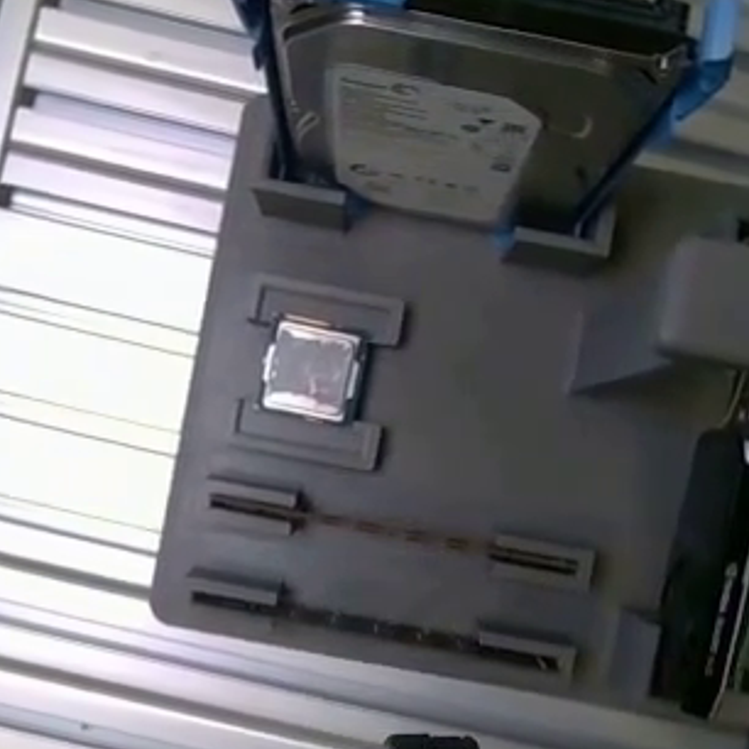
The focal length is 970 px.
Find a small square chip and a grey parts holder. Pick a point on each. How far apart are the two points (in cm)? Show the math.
Small square chip: pixel (309, 358), depth ≈ 35.6 cm
Grey parts holder: pixel (473, 529), depth ≈ 36.7 cm
Offset across the image ≈ 8.8 cm
Depth offset = 36.7 - 35.6 = 1.1 cm
Total distance = sqrt(offset across the image^2 + depth offset^2) = sqrt(8.8^2 + 1.1^2) = 8.9 cm
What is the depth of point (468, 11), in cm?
22.1
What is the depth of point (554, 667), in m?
0.351
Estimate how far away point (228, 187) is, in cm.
36.7
